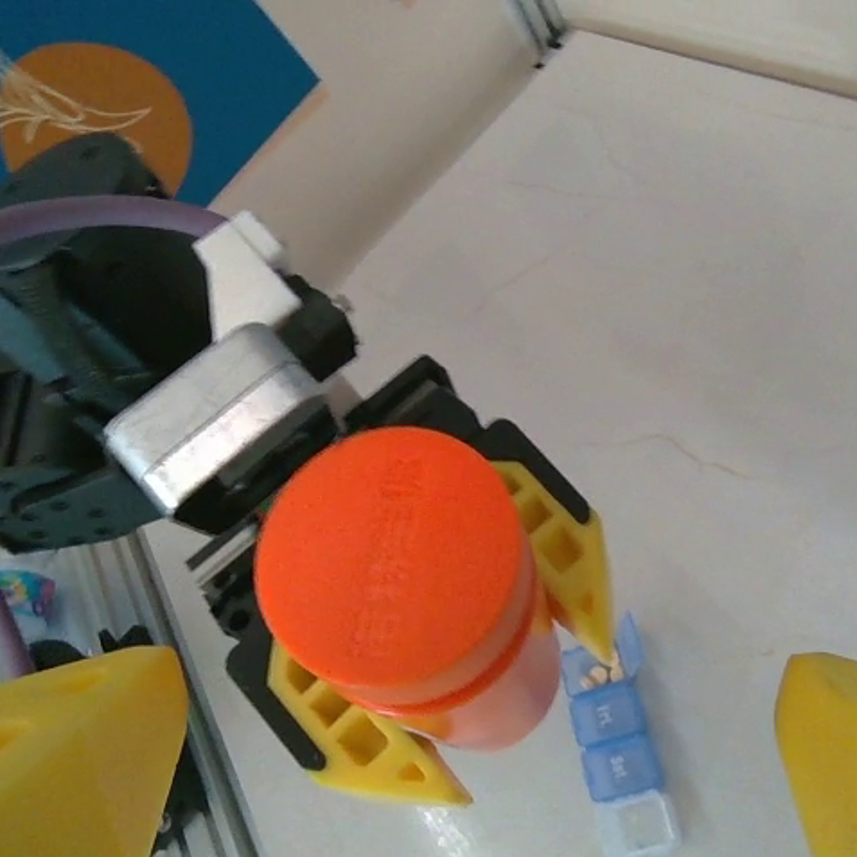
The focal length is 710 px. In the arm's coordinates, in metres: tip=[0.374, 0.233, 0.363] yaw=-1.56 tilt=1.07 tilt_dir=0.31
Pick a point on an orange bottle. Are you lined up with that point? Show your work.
Orange bottle: at (421, 593)
Where the gripper would land if lowered vertically: (799, 797)
Error right in the image ≈ -0.019 m
Error up in the image ≈ 0.019 m
Image right, in the arm's axes = (cos(yaw), sin(yaw)) = (cos(-1.56), sin(-1.56)) = (0.011, -1.000)
Image up, in the arm's axes = (-sin(yaw), cos(yaw)) = (1.000, 0.011)
Move = error right × image right + error up × image up = -0.019 × (0.011, -1.000) + 0.019 × (1.000, 0.011) = (0.019, 0.019) m
New position = tip + move = (0.374, 0.233) + (0.019, 0.019) = (0.393, 0.252) m
Distance to move = √(0.019² + 0.019²) = 0.027 m
Lined up (within 0.02 m)? 0.027 ≥ 0.02, so no
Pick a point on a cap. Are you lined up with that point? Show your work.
Cap: at (394, 548)
Where the gripper would land if lowered vertically: (799, 797)
Error right in the image ≈ -0.024 m
Error up in the image ≈ 0.027 m
Image right, in the arm's axes = (cos(yaw), sin(yaw)) = (cos(-1.56), sin(-1.56)) = (0.011, -1.000)
Image up, in the arm's axes = (-sin(yaw), cos(yaw)) = (1.000, 0.011)
Move = error right × image right + error up × image up = -0.024 × (0.011, -1.000) + 0.027 × (1.000, 0.011) = (0.027, 0.024) m
New position = tip + move = (0.374, 0.233) + (0.027, 0.024) = (0.401, 0.257) m
Distance to move = √(0.027² + 0.024²) = 0.036 m
Lined up (within 0.02 m)? 0.036 ≥ 0.02, so no
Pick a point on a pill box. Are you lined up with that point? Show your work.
Pill box: at (618, 755)
Where the gripper would land if lowered vertically: (799, 797)
Error right in the image ≈ -0.089 m
Error up in the image ≈ 0.022 m
Image right, in the arm's axes = (cos(yaw), sin(yaw)) = (cos(-1.56), sin(-1.56)) = (0.011, -1.000)
Image up, in the arm's axes = (-sin(yaw), cos(yaw)) = (1.000, 0.011)
Move = error right × image right + error up × image up = -0.089 × (0.011, -1.000) + 0.022 × (1.000, 0.011) = (0.021, 0.089) m
New position = tip + move = (0.374, 0.233) + (0.021, 0.089) = (0.395, 0.322) m
Distance to move = √(0.021² + 0.089²) = 0.091 m
Lined up (within 0.02 m)? 0.091 ≥ 0.02, so no
